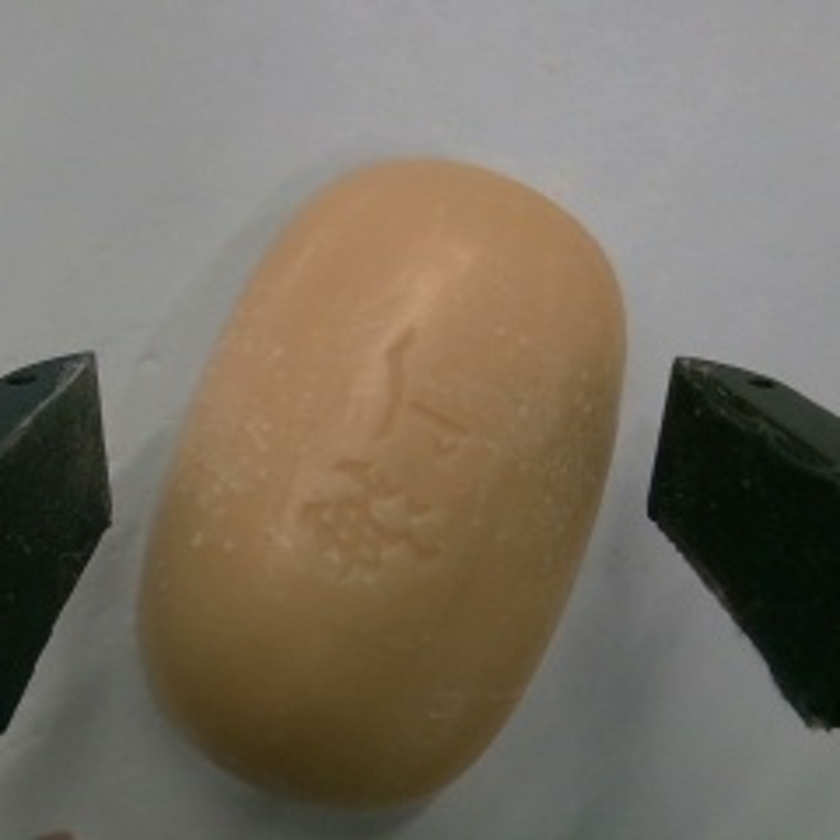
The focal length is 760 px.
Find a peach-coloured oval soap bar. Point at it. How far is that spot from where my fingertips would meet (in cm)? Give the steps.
Where the fingertips would meet: pixel (366, 387), depth ~ 10.8 cm
Peach-coloured oval soap bar: pixel (379, 491), depth ~ 9.6 cm
Ahead = object depth - fingertip depth = 9.6 - 10.8 = -1.2 cm
Right of the fingertips ~ 0.1 cm
Down from the fingertips ~ 1.4 cm
Straight-line distance = sqrt(ahead**2 + right**2 + down**2) = sqrt((-1.2)**2 + 0.1**2 + 1.4**2) = 1.8 cm
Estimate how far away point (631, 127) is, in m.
0.134
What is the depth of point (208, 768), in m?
0.118
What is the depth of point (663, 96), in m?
0.135
